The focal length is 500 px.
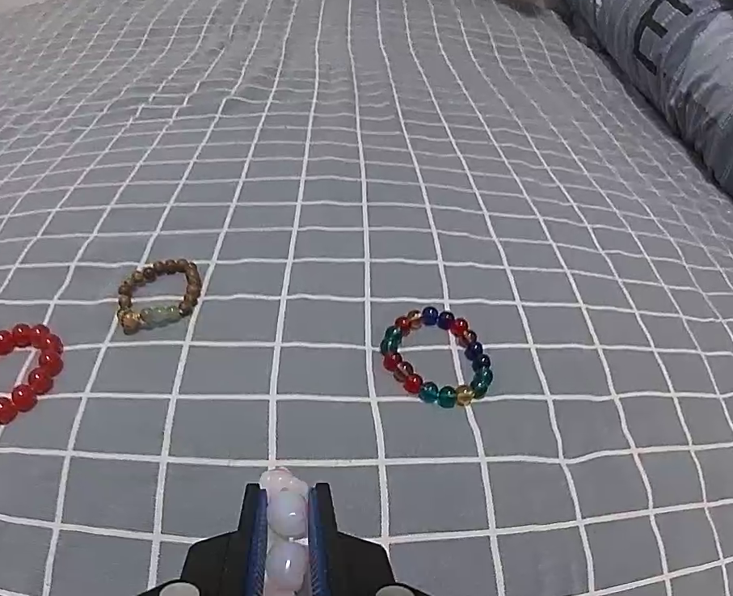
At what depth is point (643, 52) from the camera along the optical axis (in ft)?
2.194

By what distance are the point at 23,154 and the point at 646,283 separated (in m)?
0.607

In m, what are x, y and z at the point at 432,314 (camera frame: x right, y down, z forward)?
(0.039, 0.009, 0.290)

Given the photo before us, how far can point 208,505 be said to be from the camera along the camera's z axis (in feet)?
0.632

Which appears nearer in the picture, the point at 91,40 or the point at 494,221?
the point at 494,221

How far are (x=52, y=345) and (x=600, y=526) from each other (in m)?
0.311

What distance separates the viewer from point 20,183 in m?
0.382

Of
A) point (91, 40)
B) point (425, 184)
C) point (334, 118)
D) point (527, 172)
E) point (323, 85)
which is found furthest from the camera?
point (91, 40)

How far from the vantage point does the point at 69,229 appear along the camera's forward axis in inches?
12.98

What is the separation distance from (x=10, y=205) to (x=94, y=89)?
294mm

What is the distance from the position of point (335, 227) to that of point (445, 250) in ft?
0.258

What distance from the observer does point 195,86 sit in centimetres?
55.5

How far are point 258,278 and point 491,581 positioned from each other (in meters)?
0.216

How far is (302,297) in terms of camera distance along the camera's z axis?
11.60 inches

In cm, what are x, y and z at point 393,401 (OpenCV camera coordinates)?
(1.4, 5.1, 24.6)

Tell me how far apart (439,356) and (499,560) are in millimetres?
117

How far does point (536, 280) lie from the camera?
13.23 inches

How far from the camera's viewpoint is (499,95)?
63.1cm

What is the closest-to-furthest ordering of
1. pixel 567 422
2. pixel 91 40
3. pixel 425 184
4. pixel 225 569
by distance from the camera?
pixel 225 569, pixel 567 422, pixel 425 184, pixel 91 40

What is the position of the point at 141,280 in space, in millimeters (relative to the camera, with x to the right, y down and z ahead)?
(-139, -14, 289)

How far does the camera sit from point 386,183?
41.3 cm

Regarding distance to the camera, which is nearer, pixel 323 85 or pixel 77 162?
pixel 77 162
